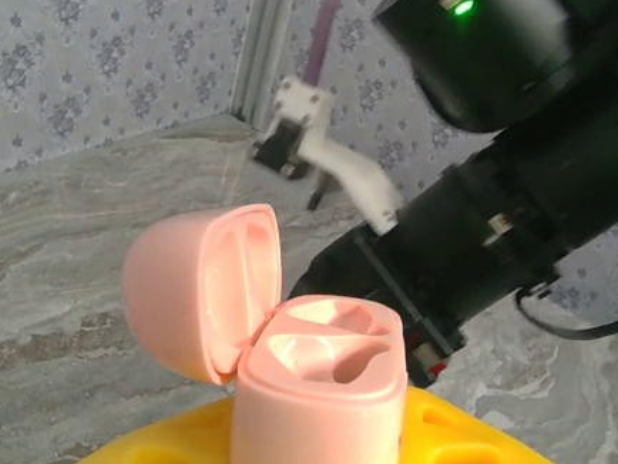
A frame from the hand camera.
(1) Tell me how far into the scene the case seen at column 312, row 427 sits, measured from the camera.
Solution: ~56 mm
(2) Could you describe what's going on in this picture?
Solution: A pink earbud-style case stands open in the foreground, with its two slots empty and yellow pieces on either side of it. Behind it is a blurry black robotic arm with a white attachment and a glowing green light. The background has a grey marble-patterned surface and pale wallpaper with a floral print.
(3) What's the camera's distance to pixel column 138, row 88?
Solution: ~681 mm
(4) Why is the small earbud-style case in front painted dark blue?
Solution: It isn't dark blue; it's pink.
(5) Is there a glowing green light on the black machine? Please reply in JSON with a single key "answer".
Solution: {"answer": "yes"}
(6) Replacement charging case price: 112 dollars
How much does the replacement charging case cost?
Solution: The replacement charging case costs 112 dollars.
(7) When you look at this photo, can you tell me which of the two, the lid seen at column 200, row 306 or pixel column 3, row 332, is positioned farther away from the camera that took it?
Solution: Pixel column 3, row 332
(8) Quick sanity check: pixel column 482, row 10 more than 67 mm out from the camera?
Solution: Yes
